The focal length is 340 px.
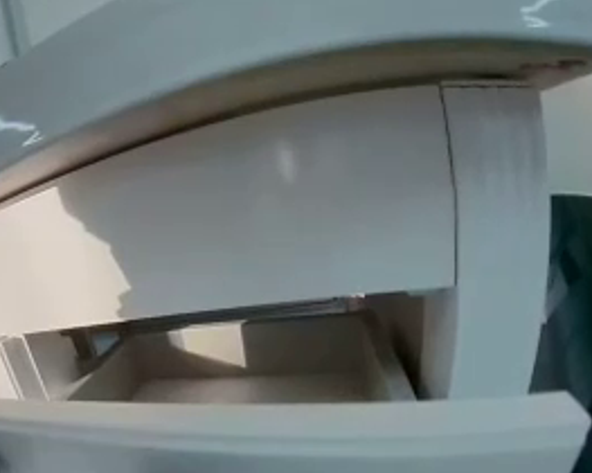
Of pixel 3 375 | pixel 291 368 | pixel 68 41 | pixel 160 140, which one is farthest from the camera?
pixel 291 368

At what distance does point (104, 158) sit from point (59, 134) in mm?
41

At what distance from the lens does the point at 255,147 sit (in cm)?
15.7

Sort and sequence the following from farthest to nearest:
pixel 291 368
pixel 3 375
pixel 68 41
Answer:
pixel 291 368 > pixel 3 375 > pixel 68 41

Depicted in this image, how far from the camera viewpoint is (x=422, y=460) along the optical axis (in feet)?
0.269

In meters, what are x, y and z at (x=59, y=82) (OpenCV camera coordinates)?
(-0.084, -0.067, 0.113)

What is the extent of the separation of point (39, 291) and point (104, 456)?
0.135 metres

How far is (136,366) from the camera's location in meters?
0.305

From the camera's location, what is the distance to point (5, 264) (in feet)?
0.534

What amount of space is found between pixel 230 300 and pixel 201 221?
0.136 feet

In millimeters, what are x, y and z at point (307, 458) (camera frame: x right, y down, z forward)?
(7, 61, 84)

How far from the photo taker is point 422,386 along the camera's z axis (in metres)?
0.208

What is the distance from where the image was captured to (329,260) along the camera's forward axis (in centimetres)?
16.4

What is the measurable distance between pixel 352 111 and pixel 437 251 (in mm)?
71

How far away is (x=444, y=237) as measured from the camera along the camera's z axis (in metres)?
0.164

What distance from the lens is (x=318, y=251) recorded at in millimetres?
164

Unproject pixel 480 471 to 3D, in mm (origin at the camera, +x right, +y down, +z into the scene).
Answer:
(57, 60, 82)

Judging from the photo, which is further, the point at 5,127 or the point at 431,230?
the point at 431,230

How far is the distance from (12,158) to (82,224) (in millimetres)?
53

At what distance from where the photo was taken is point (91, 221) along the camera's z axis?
0.526 ft

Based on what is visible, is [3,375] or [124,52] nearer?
[124,52]

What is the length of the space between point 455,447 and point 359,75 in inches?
4.99

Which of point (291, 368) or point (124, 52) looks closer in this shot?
point (124, 52)
